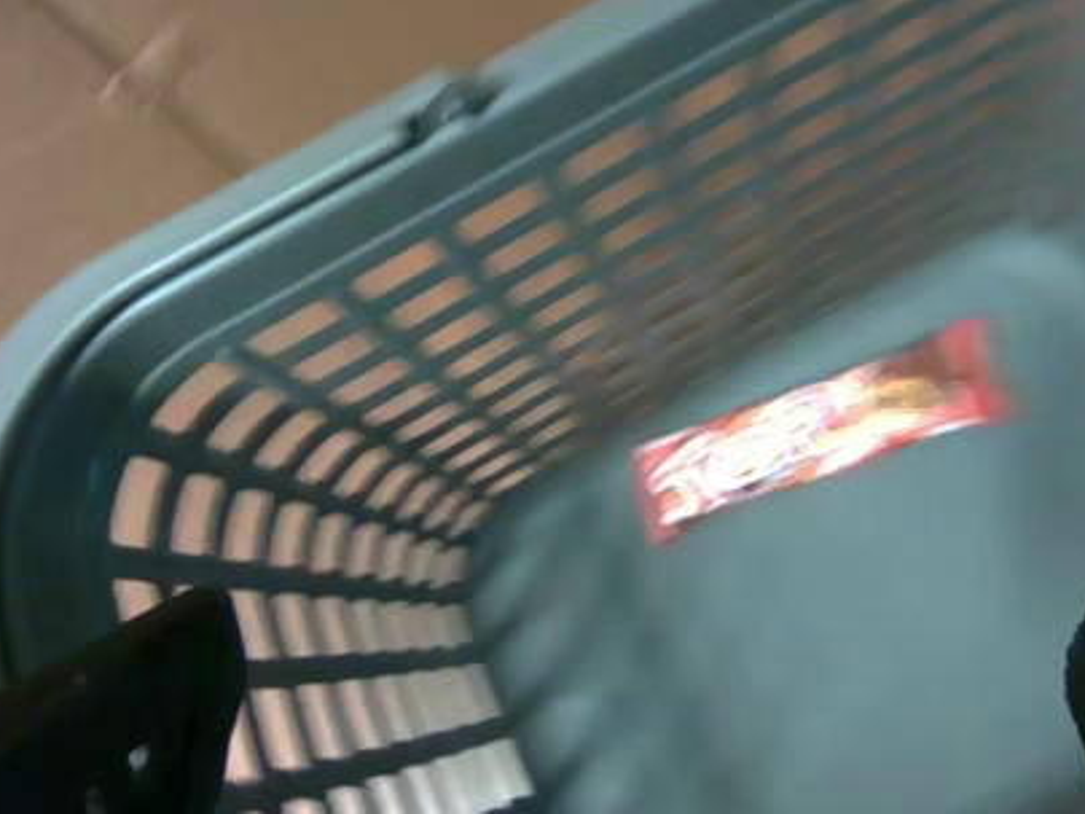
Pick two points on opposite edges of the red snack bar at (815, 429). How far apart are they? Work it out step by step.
Real span ≈ 17.9 cm
Opposite edges: (641, 494), (989, 366)
Span in pixels = √((989 - 641)² + (494 - 366)²) = 371 px
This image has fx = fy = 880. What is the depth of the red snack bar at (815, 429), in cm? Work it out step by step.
Distance from the camera = focal length · real span / span in pixels = 880 · 17.9 / 371 = 42.5 cm
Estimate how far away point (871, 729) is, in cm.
37.8
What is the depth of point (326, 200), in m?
0.23
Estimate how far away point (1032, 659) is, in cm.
37.4
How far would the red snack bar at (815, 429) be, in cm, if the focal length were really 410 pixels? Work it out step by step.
Distance from the camera = focal length · real span / span in pixels = 410 · 17.9 / 371 = 19.8 cm
